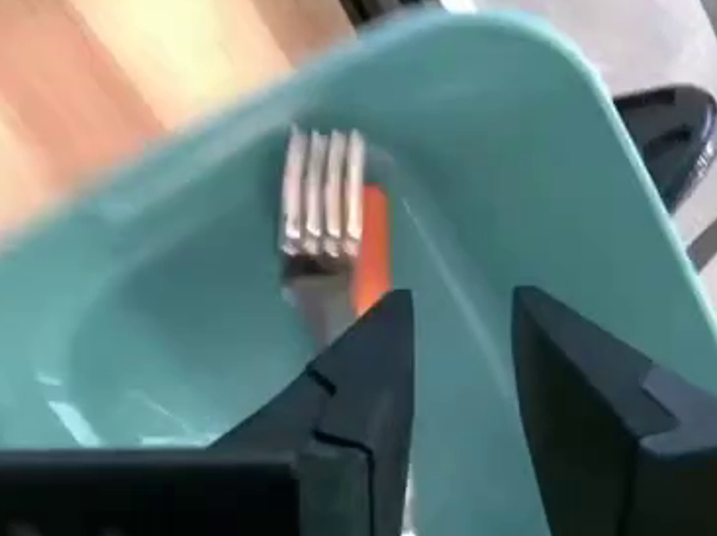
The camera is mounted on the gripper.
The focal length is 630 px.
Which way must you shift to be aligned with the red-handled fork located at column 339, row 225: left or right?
Left.
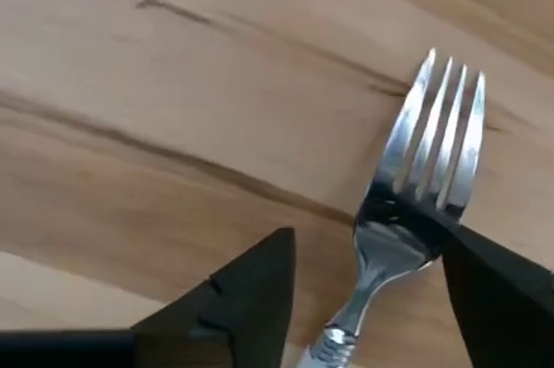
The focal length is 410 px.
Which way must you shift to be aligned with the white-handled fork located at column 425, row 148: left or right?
Right.
